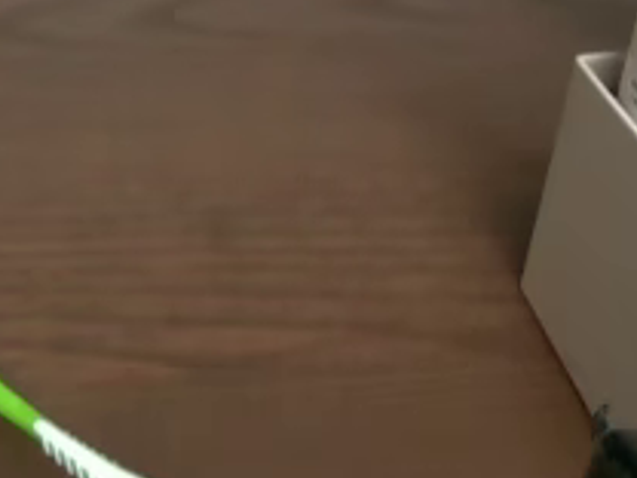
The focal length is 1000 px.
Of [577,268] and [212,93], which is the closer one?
[577,268]

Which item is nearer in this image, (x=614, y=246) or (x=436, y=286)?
(x=614, y=246)

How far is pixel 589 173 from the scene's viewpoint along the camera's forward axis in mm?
309

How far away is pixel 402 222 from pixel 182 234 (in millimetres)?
84

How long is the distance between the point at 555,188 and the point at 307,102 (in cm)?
15.6

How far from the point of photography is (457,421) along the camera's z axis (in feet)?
1.063

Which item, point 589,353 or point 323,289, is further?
point 323,289

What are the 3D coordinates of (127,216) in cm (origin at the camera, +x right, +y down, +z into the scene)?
(-7.5, -0.9, 38.6)

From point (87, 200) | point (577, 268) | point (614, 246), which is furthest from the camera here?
point (87, 200)

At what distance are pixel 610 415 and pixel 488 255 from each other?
8.3 cm

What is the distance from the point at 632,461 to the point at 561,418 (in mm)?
239

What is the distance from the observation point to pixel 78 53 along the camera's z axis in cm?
48.2

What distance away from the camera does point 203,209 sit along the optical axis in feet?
1.291

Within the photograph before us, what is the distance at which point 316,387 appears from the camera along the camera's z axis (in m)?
0.329

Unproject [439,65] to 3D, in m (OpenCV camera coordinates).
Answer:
(0.055, -0.083, 0.493)

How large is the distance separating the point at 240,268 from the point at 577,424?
4.69 inches

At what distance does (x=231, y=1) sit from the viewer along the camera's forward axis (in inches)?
21.07

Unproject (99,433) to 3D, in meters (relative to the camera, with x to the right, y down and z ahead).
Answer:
(-0.067, 0.060, 0.305)

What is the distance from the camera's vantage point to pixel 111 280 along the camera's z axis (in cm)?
35.7

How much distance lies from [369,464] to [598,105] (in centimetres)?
12.0

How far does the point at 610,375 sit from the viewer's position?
31.7cm

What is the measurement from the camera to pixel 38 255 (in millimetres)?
364

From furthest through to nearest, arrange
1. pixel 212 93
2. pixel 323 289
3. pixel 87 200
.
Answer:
pixel 212 93, pixel 87 200, pixel 323 289
